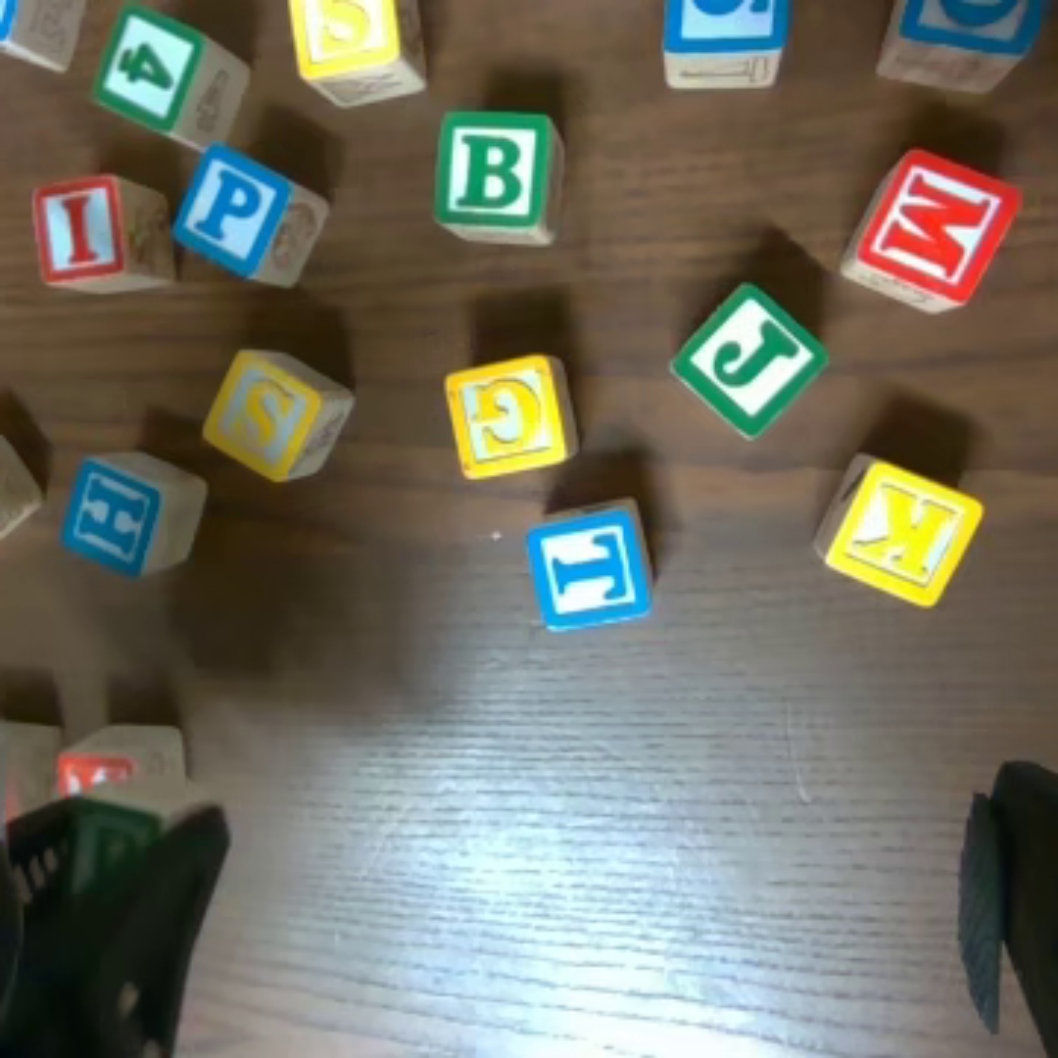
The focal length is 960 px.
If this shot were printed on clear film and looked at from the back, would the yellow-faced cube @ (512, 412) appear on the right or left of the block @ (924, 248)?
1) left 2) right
2

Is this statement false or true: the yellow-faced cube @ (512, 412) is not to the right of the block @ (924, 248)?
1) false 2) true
2

